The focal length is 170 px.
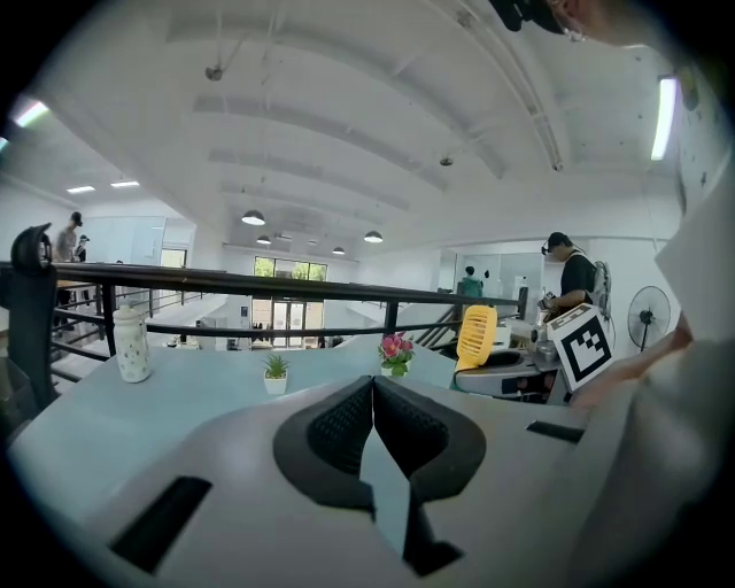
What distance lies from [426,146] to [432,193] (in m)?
1.56

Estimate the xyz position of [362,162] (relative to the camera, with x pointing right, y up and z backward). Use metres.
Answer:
(-0.116, 2.761, -3.182)

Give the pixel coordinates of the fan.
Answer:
(649,315)

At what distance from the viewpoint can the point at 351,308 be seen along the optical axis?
6.54 metres

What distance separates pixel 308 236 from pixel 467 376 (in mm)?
6550

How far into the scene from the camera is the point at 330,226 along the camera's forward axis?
606.2 cm

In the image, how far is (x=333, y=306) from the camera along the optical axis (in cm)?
661.1

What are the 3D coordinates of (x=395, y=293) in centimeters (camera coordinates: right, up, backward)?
(15.4, -0.7, -95.1)

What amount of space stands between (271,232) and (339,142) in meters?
4.20

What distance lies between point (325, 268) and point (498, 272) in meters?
5.69

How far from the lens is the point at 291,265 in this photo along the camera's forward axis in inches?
233.92

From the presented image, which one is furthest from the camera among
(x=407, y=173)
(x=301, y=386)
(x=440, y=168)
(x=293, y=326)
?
(x=293, y=326)

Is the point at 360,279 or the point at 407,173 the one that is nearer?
the point at 407,173

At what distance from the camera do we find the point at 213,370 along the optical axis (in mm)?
358

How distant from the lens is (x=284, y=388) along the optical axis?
13.81 inches

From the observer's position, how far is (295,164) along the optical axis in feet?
10.61

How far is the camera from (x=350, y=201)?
462.5 centimetres

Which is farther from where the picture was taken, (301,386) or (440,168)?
(440,168)
